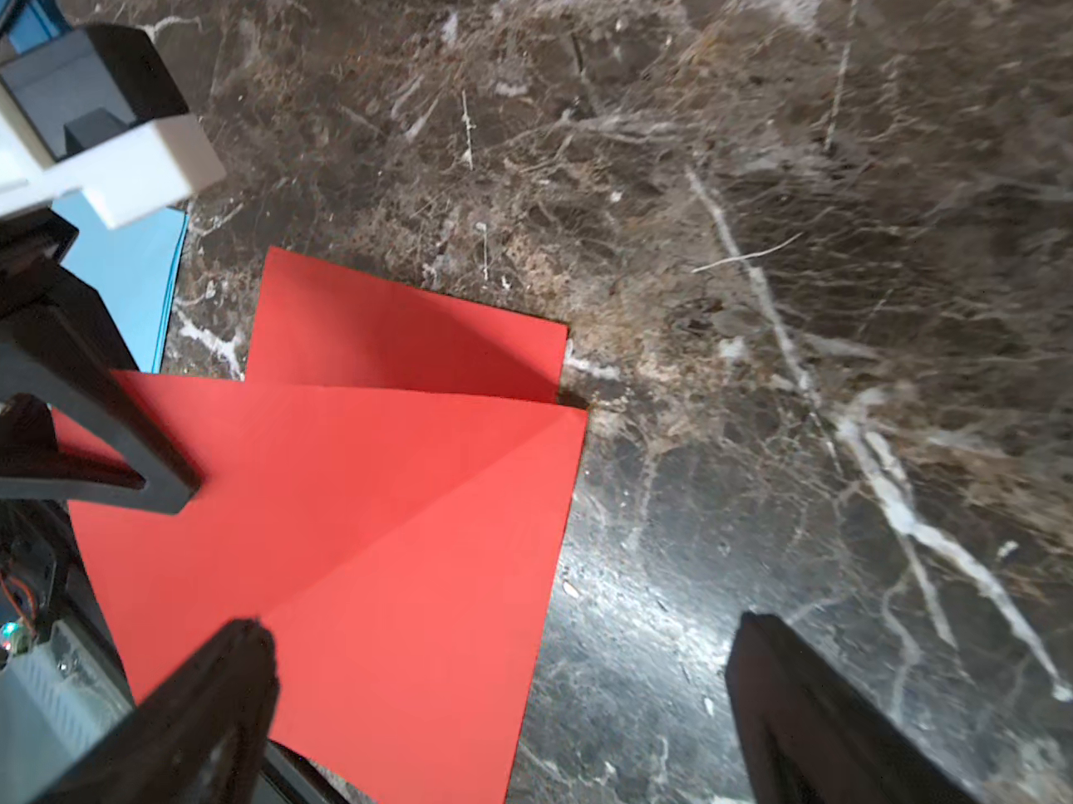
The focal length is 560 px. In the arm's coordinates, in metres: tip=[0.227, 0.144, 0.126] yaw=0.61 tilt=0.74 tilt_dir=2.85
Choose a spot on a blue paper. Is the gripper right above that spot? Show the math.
Blue paper: at (125, 262)
Where the gripper would land: (669, 510)
Gap right in the picture ≈ -0.369 m
Gap up in the picture ≈ 0.118 m
Picture right, in the arm's axes = (cos(yaw), sin(yaw)) = (cos(0.61), sin(0.61)) = (0.820, 0.573)
Picture up, in the arm's axes = (-sin(yaw), cos(yaw)) = (-0.573, 0.820)
Move = gap right × picture right + gap up × picture up = -0.369 × (0.820, 0.573) + 0.118 × (-0.573, 0.820) = (-0.370, -0.115) m
Goal = tip + move = (0.227, 0.144) + (-0.370, -0.115) = (-0.143, 0.029) m
Distance to move = √((-0.370)² + (-0.115)²) = 0.387 m
Lined up (within 0.02 m)? 0.387 ≥ 0.02, so no
